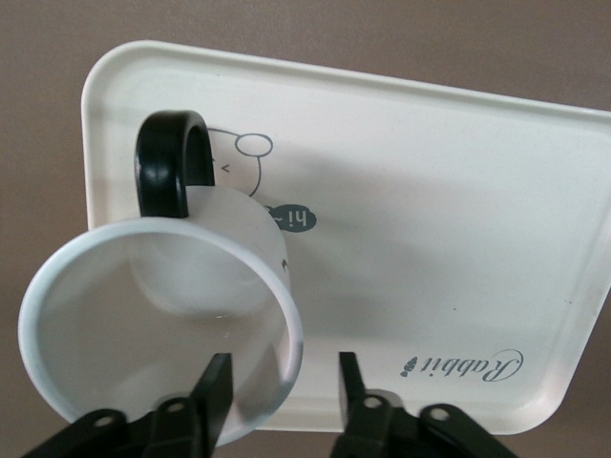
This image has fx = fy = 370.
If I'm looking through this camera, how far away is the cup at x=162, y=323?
20 cm
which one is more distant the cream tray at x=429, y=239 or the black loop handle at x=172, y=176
The cream tray
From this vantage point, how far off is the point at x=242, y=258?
12 cm
